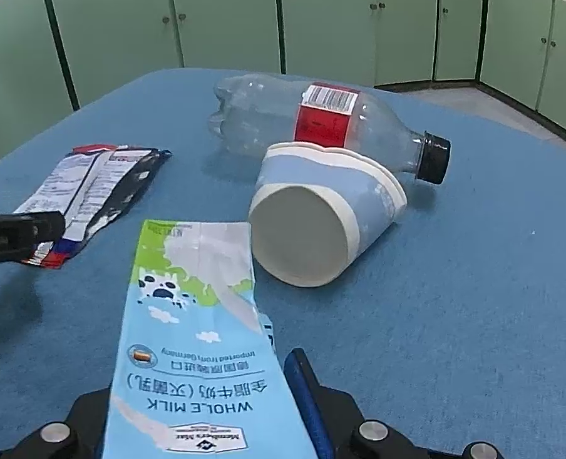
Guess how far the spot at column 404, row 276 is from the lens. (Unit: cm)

18.7 cm.

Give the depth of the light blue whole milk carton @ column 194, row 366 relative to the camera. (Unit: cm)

9.8 cm.

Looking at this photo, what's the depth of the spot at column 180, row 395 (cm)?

8.7 cm.

